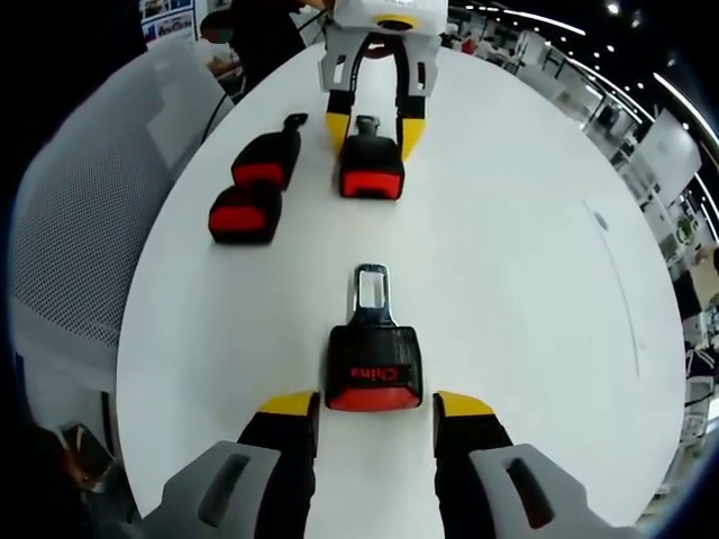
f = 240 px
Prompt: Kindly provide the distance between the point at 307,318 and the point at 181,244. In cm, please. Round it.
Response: Approx. 14 cm.

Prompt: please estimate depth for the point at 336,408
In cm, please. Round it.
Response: Approx. 11 cm.

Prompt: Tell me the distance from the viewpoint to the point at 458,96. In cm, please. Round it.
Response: Approx. 37 cm.

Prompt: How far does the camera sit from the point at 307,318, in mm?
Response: Approx. 150 mm.

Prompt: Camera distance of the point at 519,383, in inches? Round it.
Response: Approx. 6 in.

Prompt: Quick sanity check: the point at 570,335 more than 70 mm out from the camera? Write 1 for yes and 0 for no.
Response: 1

